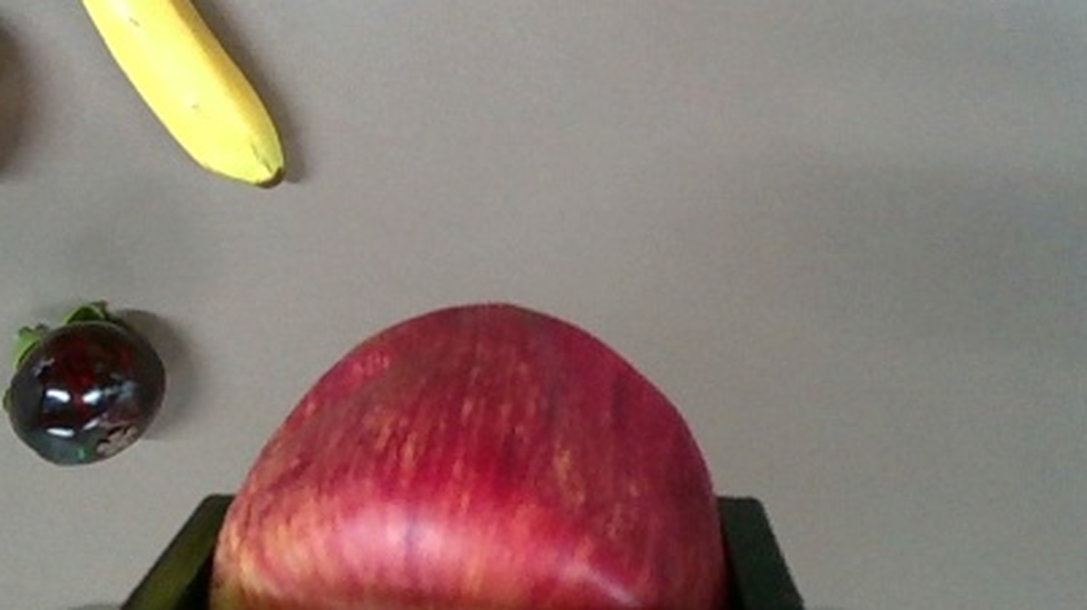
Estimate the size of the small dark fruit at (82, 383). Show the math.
Real size ~ 5.8 cm
Edge pixels: (59, 326), (112, 457)
Size in the image = sqrt((112 - 59)**2 + (457 - 326)**2) = 141 px
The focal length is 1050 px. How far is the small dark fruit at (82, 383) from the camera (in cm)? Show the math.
Depth = focal length * real size / size in the image = 1050 * 5.8 / 141 = 43.2 cm
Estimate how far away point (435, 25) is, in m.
0.423
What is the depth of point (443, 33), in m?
0.423
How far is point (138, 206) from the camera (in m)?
0.450
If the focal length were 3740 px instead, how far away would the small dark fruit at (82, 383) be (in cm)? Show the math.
Depth = focal length * real size / size in the image = 3740 * 5.8 / 141 = 153.8 cm
